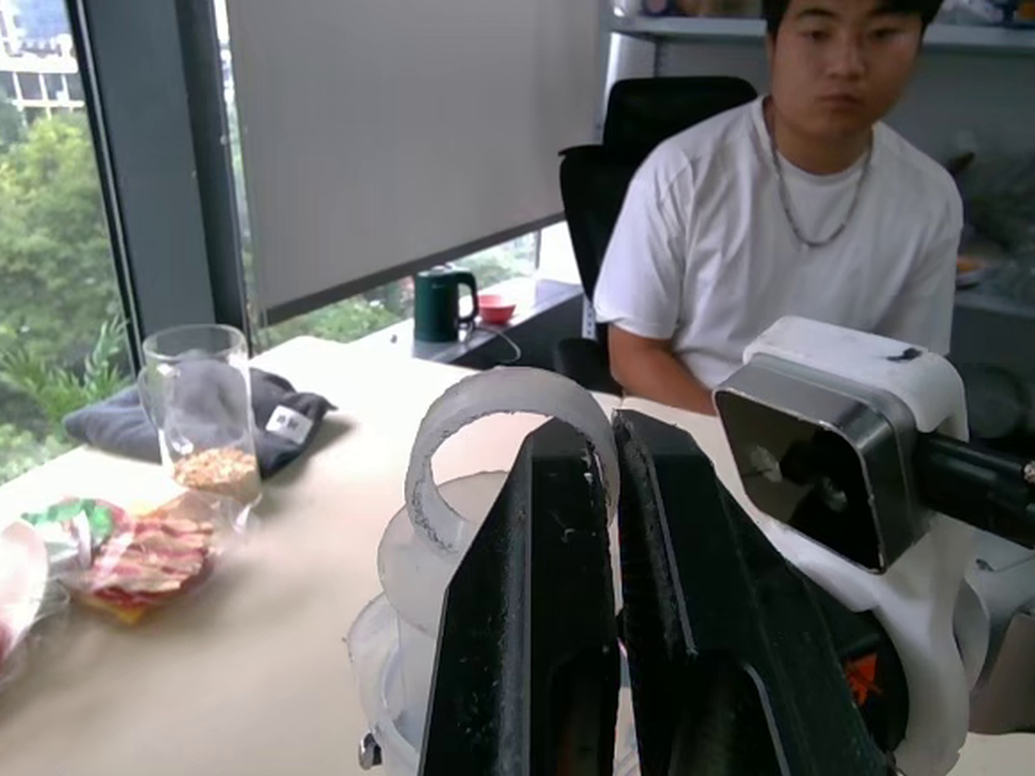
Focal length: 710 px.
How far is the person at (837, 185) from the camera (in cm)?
94.7
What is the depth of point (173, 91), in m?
0.706
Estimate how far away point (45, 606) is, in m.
0.341
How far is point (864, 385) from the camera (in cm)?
12.9
